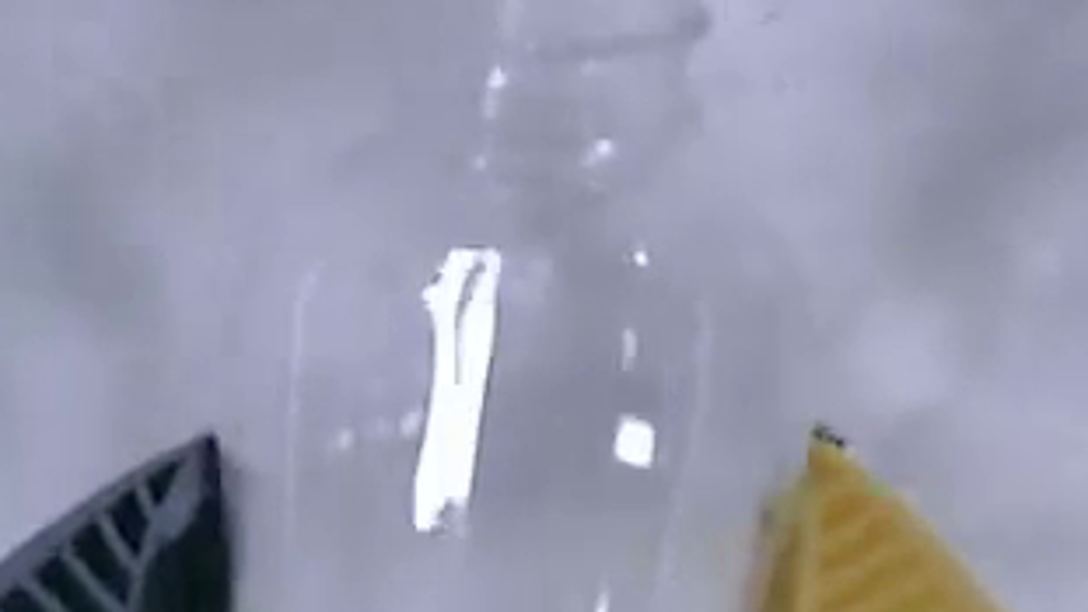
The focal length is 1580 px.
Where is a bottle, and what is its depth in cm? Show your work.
Position in the image: (533, 428)
Opposite edges: (250, 498), (760, 498)
Apparent span = 760 - 250 = 510 px
Physical span ≈ 4.3 cm
Depth = focal length * physical span / apparent span = 1580 * 4.3 / 510 = 13.3 cm
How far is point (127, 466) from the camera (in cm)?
13.9
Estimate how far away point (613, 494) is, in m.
0.132
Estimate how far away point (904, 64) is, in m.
0.123
